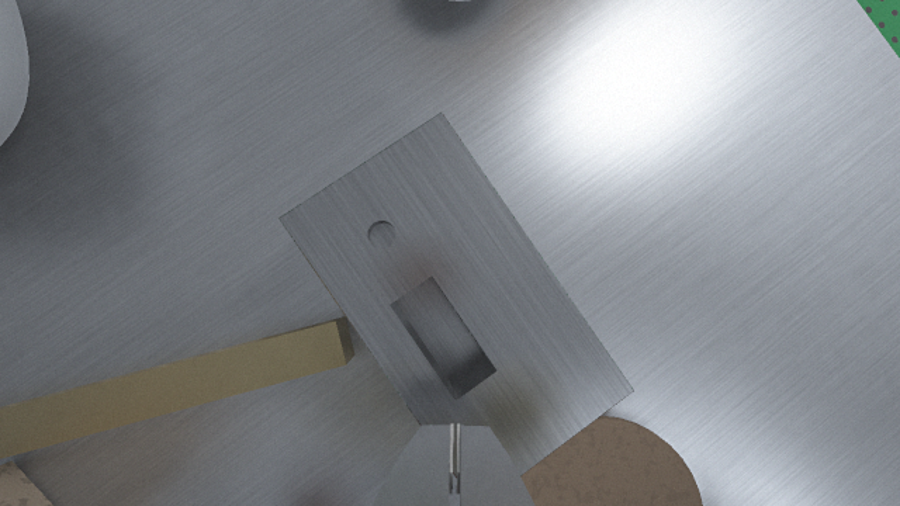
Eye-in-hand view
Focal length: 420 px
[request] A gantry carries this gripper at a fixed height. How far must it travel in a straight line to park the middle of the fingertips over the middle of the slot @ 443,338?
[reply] approximately 0.021 m
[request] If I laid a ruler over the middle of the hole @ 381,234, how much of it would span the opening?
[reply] approximately 0.009 m
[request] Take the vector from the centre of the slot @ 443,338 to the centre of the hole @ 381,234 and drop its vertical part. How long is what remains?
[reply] approximately 0.039 m
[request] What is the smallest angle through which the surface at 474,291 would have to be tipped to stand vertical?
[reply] approximately 90 deg
